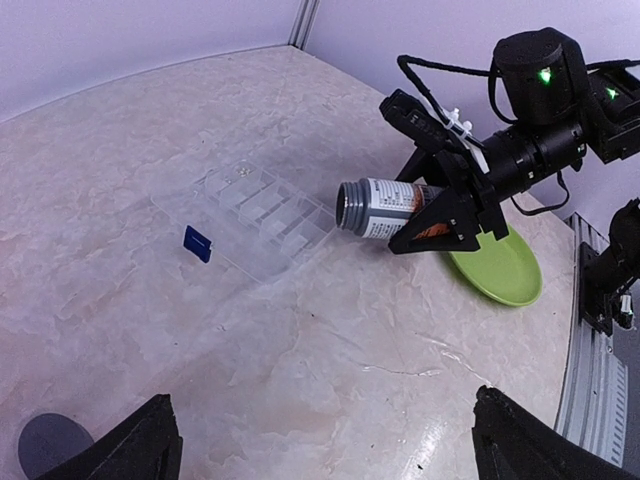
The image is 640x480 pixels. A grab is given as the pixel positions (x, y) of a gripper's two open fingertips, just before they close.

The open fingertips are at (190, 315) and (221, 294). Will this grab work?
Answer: No

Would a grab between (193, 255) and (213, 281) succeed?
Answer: No

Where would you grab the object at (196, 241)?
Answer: [[166, 241], [230, 282]]

